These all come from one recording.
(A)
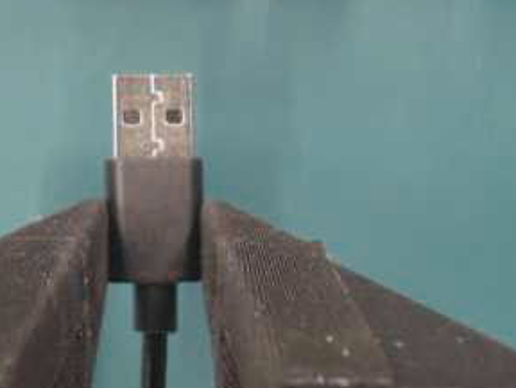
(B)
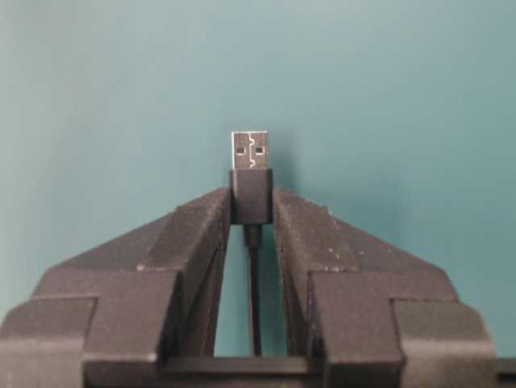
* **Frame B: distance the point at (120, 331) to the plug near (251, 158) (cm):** 10.3
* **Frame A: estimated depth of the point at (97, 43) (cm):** 19.1
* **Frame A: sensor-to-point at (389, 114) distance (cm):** 20.6
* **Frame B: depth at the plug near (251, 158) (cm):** 16.7
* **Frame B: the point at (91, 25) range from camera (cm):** 18.9
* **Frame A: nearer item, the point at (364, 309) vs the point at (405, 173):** point at (364, 309)
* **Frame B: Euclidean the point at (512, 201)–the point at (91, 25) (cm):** 16.0
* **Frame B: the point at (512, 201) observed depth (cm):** 17.8
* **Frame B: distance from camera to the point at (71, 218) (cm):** 18.0
